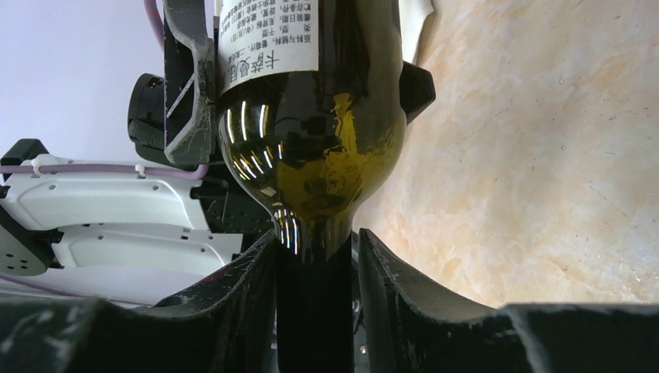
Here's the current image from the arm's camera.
dist the spot at (109, 193) to the spot at (83, 98), in centimetres? Return JSON.
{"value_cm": 44.3}
Of the spot at (43, 61) and the spot at (290, 295), which sits deeper in the scene? Return JSON.
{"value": "spot at (43, 61)"}
Report the depth value at the spot at (560, 215). Measure in centimetres. Return JSON.
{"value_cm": 19.5}
What's the distance to the spot at (604, 357) from the camera position, in centimetres? Return JSON.
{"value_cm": 3.1}
Can you see whether the spot at (83, 98) or the spot at (109, 193) is farther from the camera? Return JSON.
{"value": "spot at (83, 98)"}
